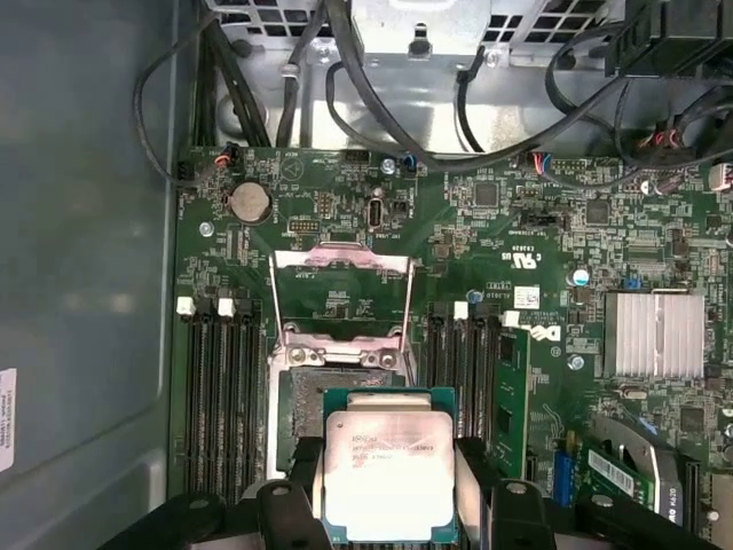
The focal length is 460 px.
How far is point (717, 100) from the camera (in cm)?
21.6
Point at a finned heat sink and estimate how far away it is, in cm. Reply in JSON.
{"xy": [653, 335], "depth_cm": 22.1}
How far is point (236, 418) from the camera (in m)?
0.236
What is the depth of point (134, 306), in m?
0.206
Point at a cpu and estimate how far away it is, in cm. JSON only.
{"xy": [388, 468], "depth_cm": 15.0}
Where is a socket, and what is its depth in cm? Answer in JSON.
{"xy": [300, 403], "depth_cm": 23.2}
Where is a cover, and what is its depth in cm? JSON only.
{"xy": [341, 259], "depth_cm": 23.6}
